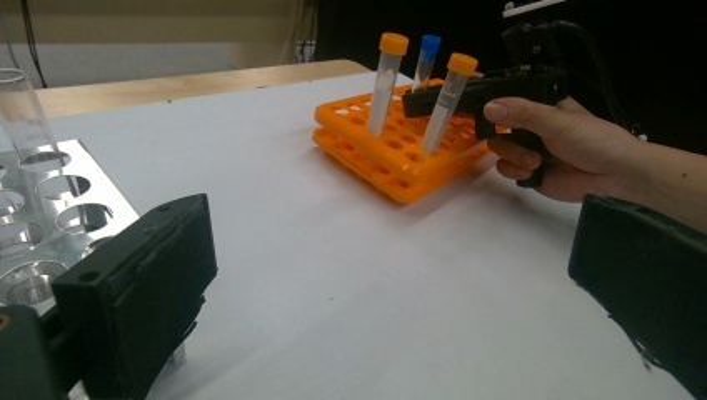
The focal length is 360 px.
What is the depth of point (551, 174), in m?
0.34
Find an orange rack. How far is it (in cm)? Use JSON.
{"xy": [386, 159], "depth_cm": 30.2}
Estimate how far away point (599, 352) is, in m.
0.25
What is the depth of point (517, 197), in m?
0.39
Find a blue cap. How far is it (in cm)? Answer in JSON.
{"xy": [431, 40], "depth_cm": 31.9}
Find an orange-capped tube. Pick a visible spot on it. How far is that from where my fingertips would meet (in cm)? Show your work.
Where the fingertips would meet: at (384, 224), depth ≈ 11.4 cm
Orange-capped tube: at (394, 42), depth ≈ 27.1 cm
Forward = object depth - fingertip depth = 27.1 - 11.4 = 15.7 cm
Right of the fingertips ≈ 2.1 cm
Down from the fingertips ≈ -12.6 cm
Distance = √(forward² + right² + down²) = √(15.7² + 2.1² + (-12.6)²) = 20.2 cm
